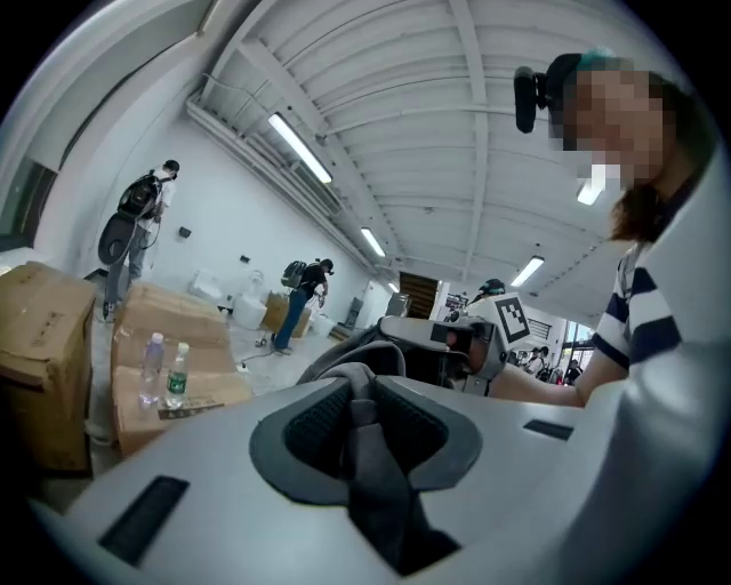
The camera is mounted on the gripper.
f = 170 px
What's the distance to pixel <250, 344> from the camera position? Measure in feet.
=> 6.5 feet
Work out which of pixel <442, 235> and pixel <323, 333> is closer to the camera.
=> pixel <442, 235>
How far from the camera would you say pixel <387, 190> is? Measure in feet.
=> 7.9 feet
